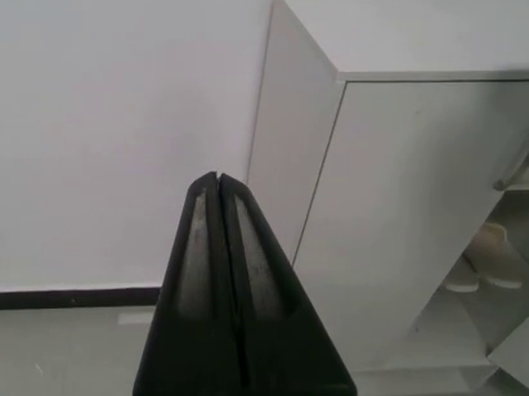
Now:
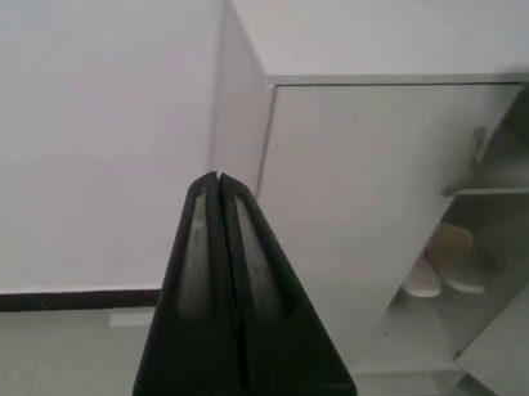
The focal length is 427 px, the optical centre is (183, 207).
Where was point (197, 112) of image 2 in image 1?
[238, 110]
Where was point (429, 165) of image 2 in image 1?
[484, 160]
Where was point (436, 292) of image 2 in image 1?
[475, 287]
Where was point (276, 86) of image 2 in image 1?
[346, 83]
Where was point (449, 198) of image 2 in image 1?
[500, 194]
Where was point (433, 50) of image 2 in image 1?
[493, 48]
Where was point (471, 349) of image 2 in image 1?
[505, 345]
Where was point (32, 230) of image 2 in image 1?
[68, 227]
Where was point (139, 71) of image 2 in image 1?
[184, 70]
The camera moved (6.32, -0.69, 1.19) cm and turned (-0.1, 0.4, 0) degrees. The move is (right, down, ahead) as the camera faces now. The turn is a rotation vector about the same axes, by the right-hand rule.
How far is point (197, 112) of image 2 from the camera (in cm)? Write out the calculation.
In image 1: (238, 110)
Lens distortion: small
Without the rotation = (238, 110) rotated by (0.1, -0.4, 0) degrees = (235, 109)
Disparity in x = 235 - 197 = 38 px
Pixels from centre = 235 - 183 = 52 px
Depth = (focal length * move right - pixels from centre * move ahead) / disparity = (427 * 6.32 - 52 * 1.19) / 38 = (2698.64 - 61.88) / 38 = 2636.76 / 38 = 69.4 cm
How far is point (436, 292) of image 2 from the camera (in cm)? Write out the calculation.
In image 1: (475, 287)
Lens distortion: small
Without the rotation = (475, 287) rotated by (0.1, -0.4, 0) degrees = (471, 286)
Disparity in x = 471 - 436 = 35 px
Pixels from centre = 471 - 183 = 288 px
Depth = (focal length * move right - pixels from centre * move ahead) / disparity = (427 * 6.32 - 288 * 1.19) / 35 = (2698.64 - 342.72) / 35 = 2355.92 / 35 = 67.3 cm
